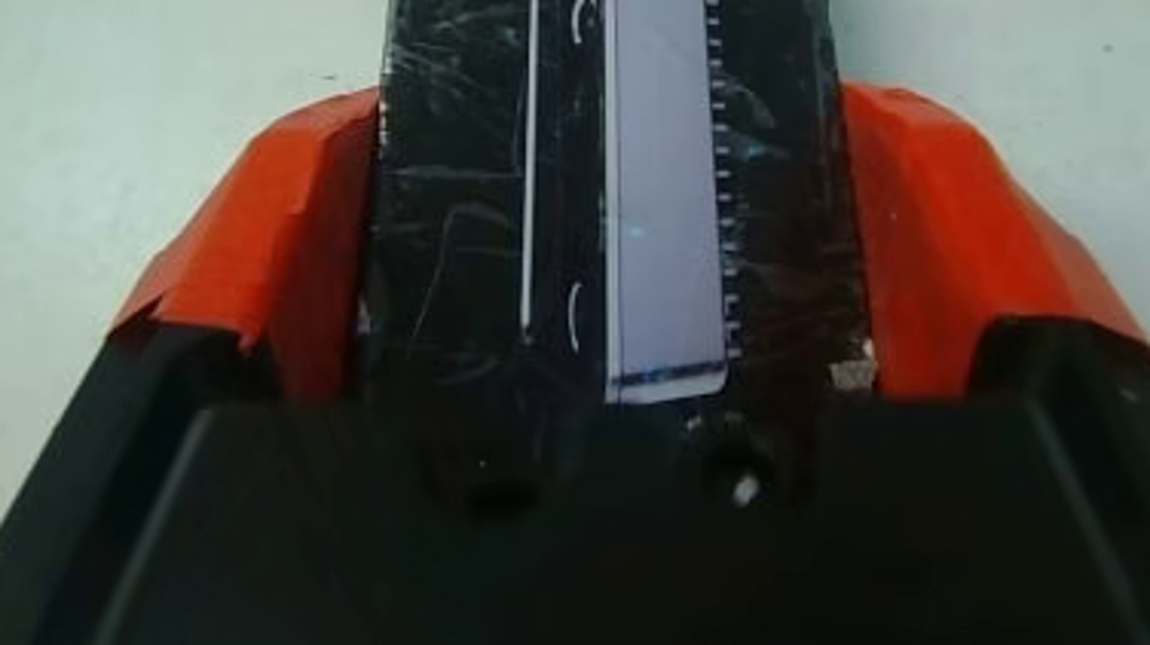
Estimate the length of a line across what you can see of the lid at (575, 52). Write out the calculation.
Physical size ~ 5.6 cm
Edges: (390, 37), (835, 73)
Size in pixels = sqrt((835 - 390)**2 + (73 - 37)**2) = 446 px
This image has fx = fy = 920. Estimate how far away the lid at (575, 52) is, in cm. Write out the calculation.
Distance from the camera = focal length * physical size / size in pixels = 920 * 5.6 / 446 = 11.6 cm
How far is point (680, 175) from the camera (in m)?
0.109
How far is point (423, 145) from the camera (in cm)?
10.8
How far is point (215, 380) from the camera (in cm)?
7.7
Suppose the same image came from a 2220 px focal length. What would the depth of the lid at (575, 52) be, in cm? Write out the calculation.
Distance from the camera = focal length * physical size / size in pixels = 2220 * 5.6 / 446 = 27.9 cm
